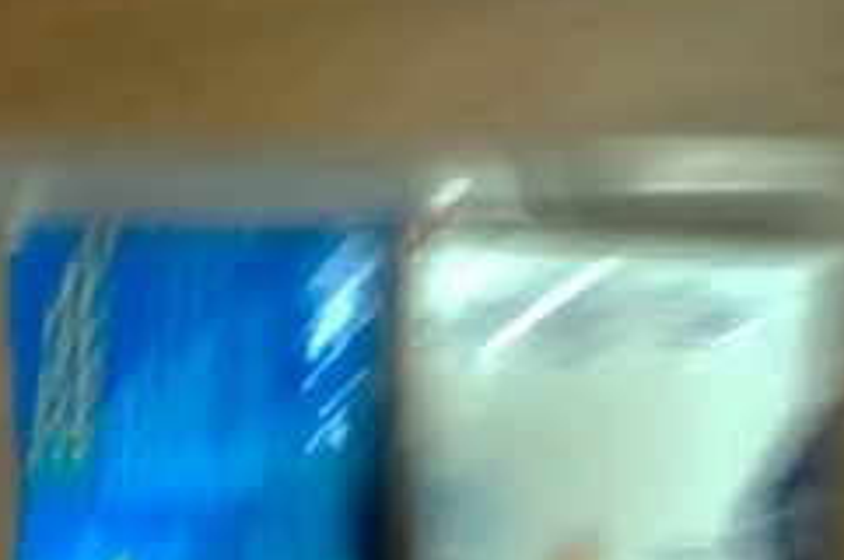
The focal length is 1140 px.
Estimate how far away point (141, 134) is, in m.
0.277
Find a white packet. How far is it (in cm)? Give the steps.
Position in the image: (621, 358)
Edge pixels: (410, 503), (812, 526)
Apparent span = sqrt((812 - 410)^2 + (526 - 503)^2) = 403 px
Actual span: about 7.8 cm
Distance from the camera = focal length * actual span / apparent span = 1140 * 7.8 / 403 = 22.1 cm
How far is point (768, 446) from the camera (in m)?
0.216
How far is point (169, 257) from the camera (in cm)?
23.8
